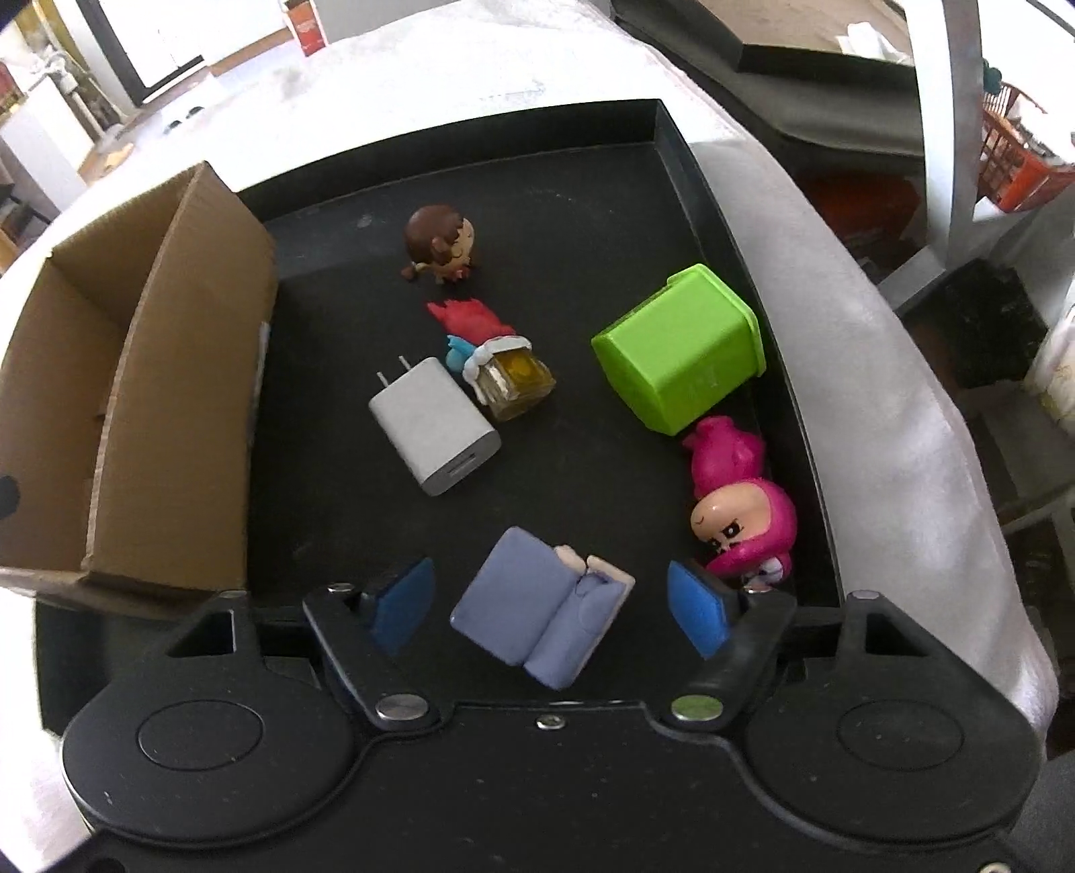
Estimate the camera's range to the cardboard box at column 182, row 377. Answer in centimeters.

15.8 cm

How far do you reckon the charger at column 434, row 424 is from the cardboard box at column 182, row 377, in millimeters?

108 mm

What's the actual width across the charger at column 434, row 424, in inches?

1.4 in

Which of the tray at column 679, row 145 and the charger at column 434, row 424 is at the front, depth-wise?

the charger

